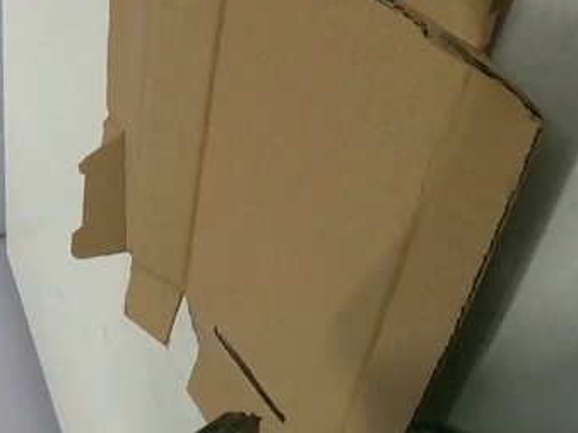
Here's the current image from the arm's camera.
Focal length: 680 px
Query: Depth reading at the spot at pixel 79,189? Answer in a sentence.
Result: The image puts the spot at pixel 79,189 at a depth of 0.410 meters.
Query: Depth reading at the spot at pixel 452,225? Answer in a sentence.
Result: The image puts the spot at pixel 452,225 at a depth of 0.117 meters.
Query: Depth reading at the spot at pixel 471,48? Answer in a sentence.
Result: The image puts the spot at pixel 471,48 at a depth of 0.106 meters.
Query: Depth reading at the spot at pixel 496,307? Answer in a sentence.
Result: The image puts the spot at pixel 496,307 at a depth of 0.120 meters.
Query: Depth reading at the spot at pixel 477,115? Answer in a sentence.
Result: The image puts the spot at pixel 477,115 at a depth of 0.107 meters.
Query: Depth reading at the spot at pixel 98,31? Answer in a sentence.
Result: The image puts the spot at pixel 98,31 at a depth of 0.314 meters.
